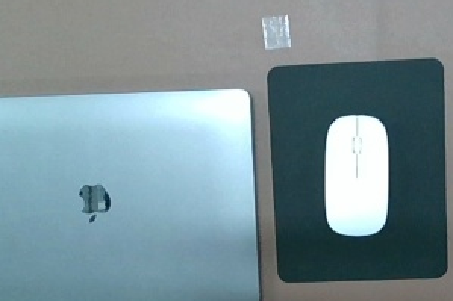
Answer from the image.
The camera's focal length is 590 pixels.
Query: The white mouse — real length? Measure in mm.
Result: Roughly 115 millimeters.
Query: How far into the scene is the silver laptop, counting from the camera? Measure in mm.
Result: Roughly 562 millimeters.
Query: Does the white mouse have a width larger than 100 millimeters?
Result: No.
